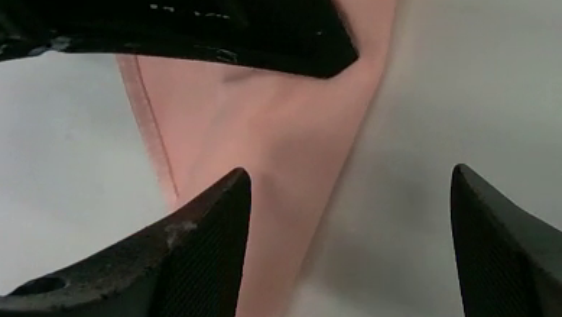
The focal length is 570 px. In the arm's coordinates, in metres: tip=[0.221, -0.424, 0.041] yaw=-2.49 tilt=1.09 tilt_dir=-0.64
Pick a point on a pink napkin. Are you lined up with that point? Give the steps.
Pink napkin: at (210, 119)
Going straight down, the gripper lands at: (392, 180)
Gap right in the picture ~ -0.068 m
Gap up in the picture ~ 0.022 m
Picture right, in the arm's axes = (cos(yaw), sin(yaw)) = (cos(-2.49), sin(-2.49)) = (-0.795, -0.606)
Picture up, in the arm's axes = (-sin(yaw), cos(yaw)) = (0.606, -0.795)
Move = gap right * picture right + gap up * picture up = -0.068 * (-0.795, -0.606) + 0.022 * (0.606, -0.795) = (0.067, 0.024) m
Goal = tip + move = (0.221, -0.424) + (0.067, 0.024) = (0.288, -0.400) m
Distance to move = sqrt(0.067**2 + 0.024**2) = 0.071 m
Lined up (within 0.02 m)? 0.071 >= 0.02, so no
